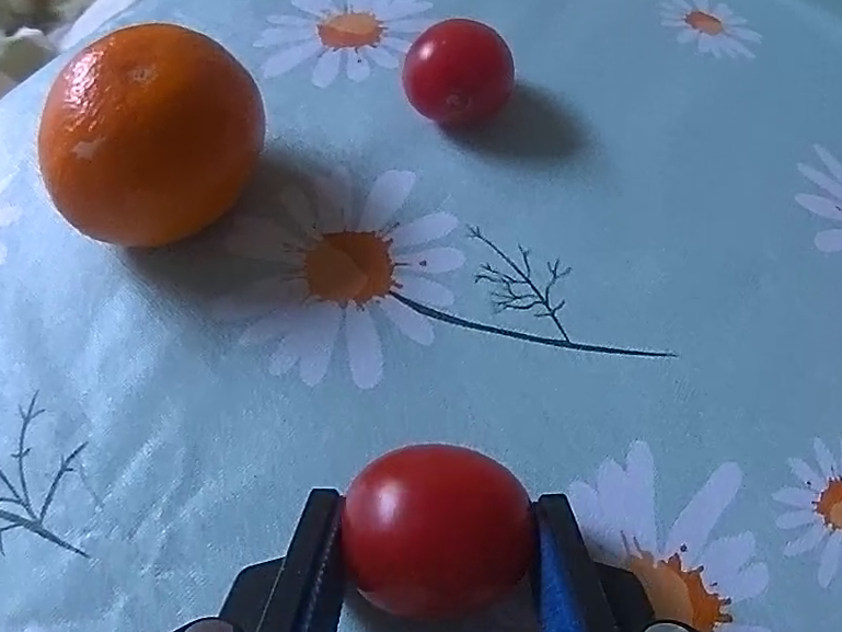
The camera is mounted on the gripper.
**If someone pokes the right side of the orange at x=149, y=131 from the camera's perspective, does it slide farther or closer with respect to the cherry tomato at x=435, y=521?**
Farther

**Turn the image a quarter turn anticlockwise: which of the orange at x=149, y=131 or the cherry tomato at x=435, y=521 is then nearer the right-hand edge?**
The cherry tomato

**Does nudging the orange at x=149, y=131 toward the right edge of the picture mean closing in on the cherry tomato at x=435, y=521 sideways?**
Yes

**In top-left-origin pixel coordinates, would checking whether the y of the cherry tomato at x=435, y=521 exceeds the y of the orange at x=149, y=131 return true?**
Yes

